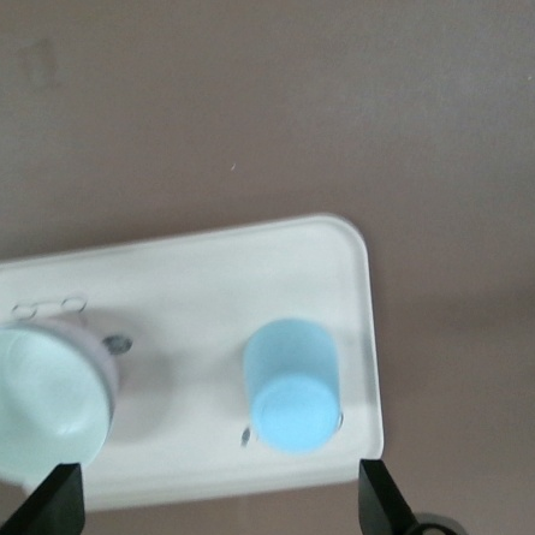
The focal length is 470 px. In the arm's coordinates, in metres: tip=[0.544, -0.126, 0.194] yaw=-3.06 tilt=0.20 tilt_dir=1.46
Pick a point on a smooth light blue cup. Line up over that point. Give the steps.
Smooth light blue cup: at (290, 355)
Going straight down, the gripper lands at: (248, 300)
Gap right in the image: about 0.029 m
Gap up in the image: about -0.021 m
Image right, in the arm's axes = (cos(yaw), sin(yaw)) = (cos(-3.06), sin(-3.06)) = (-0.997, -0.082)
Image up, in the arm's axes = (-sin(yaw), cos(yaw)) = (0.082, -0.997)
Move = gap right * image right + gap up * image up = 0.029 * (-0.997, -0.082) + (-0.021) * (0.082, -0.997) = (-0.031, 0.019) m
Target = tip + move = (0.544, -0.126) + (-0.031, 0.019) = (0.513, -0.107) m
Distance to move = sqrt((-0.031)^2 + 0.019^2) = 0.036 m
Already lined up (within 0.02 m)? 0.036 >= 0.02, so no
